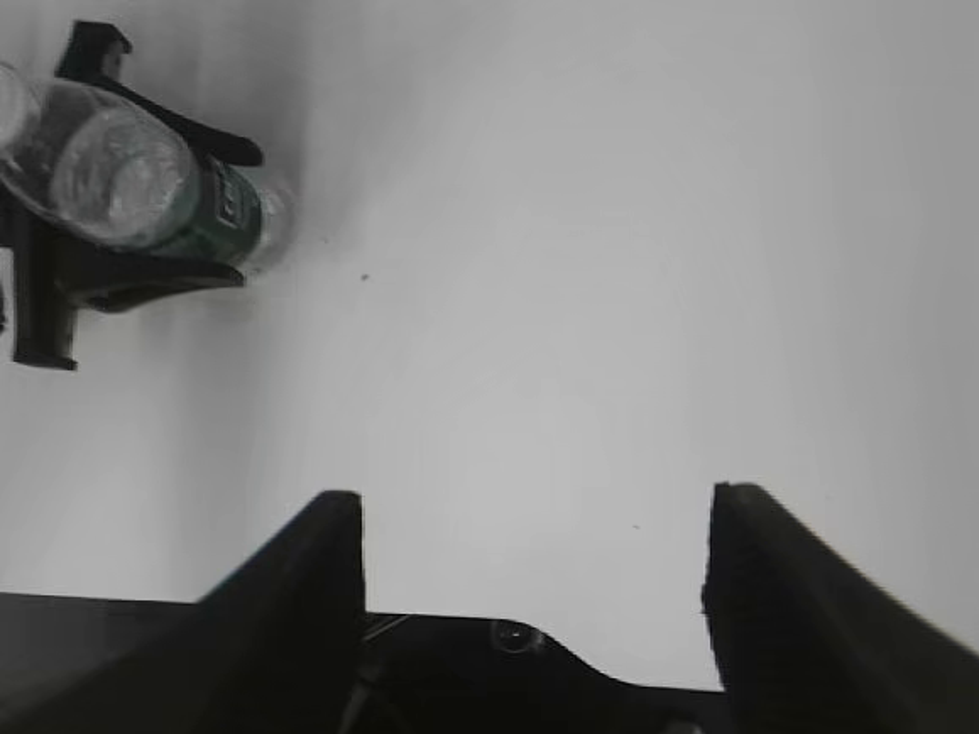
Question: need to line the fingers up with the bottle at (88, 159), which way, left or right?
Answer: Left.

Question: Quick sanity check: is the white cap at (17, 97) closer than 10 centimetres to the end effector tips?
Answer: Nope.

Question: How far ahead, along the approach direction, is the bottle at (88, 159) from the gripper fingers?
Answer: 0.226 metres.

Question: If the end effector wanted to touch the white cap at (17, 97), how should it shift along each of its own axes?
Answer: Left 0.170 metres, up 0.042 metres, forward 0.198 metres.

